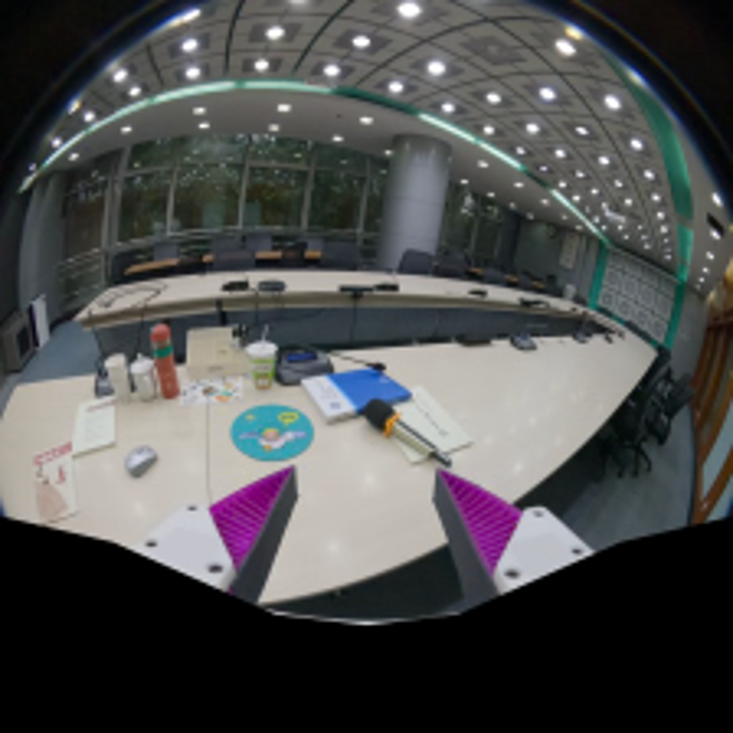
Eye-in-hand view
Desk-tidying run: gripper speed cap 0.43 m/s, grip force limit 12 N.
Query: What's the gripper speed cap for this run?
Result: 0.43 m/s
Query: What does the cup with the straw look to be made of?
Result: It looks like plastic.
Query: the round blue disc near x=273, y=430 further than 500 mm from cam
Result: yes
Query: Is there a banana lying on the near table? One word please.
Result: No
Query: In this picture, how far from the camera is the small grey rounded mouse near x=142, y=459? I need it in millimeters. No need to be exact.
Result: 471 mm
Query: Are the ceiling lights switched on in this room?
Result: Yes, lots of ceiling lights are lit.
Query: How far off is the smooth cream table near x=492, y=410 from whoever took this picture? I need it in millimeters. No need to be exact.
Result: 933 mm
